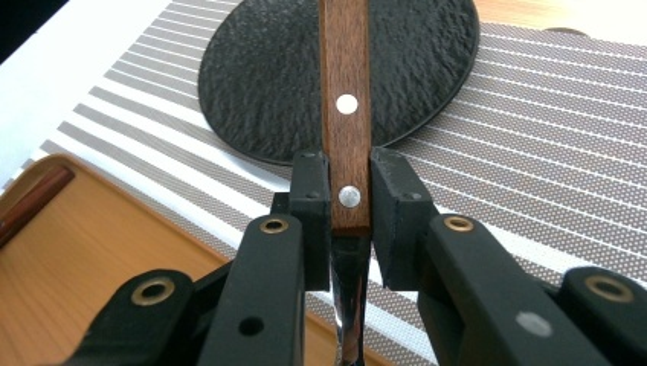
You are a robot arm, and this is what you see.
Question: Tell me how far it is between the utensil at (345,115) and the spot at pixel (598,250). [centimeters] Reply in plain English.
Answer: As the crow flies, the utensil at (345,115) to the spot at pixel (598,250) is 16.1 cm.

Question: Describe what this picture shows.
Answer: A black two-fingered gripper holds a utensil by its brown wooden handle above a striped placemat, with a round black textured plate behind it and an orange-brown tray holding another brown handle at the left.

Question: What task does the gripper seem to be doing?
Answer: It seems to be moving a utensil between a tray and the table setting.

Question: What's the range from the camera to the spot at pixel (421,166), in centimeters? Reply in plain English.
Answer: Measured from the camera, the spot at pixel (421,166) is 20.8 cm away.

Question: What's the depth to the spot at pixel (496,145), in centimeters? Reply in plain English.
Answer: The z-distance from the camera to the spot at pixel (496,145) is 20.3 cm.

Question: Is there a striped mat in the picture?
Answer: Yes, a grey and white striped mat is in the picture.

Question: Can you tell how far the utensil at (345,115) is from the camera, in centimeters? Reply in plain English.
Answer: Looking through the camera, the utensil at (345,115) is about 8.7 cm away.

